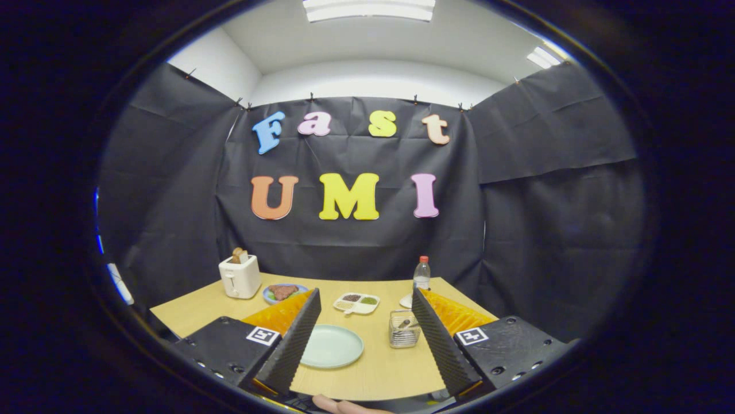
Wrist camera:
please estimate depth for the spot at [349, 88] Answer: 1.144 m
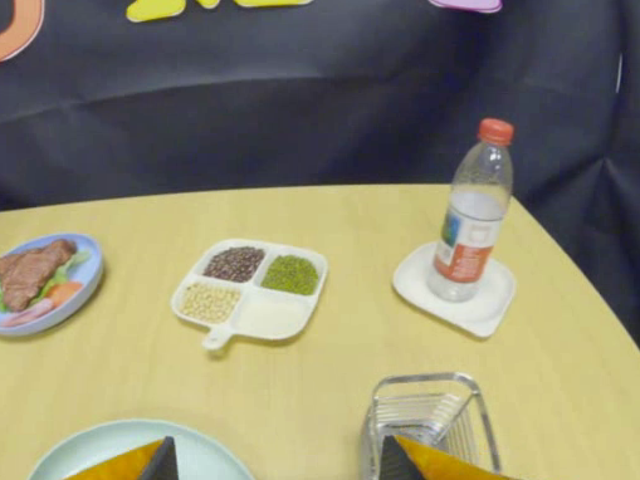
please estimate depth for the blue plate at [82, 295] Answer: 0.406 m
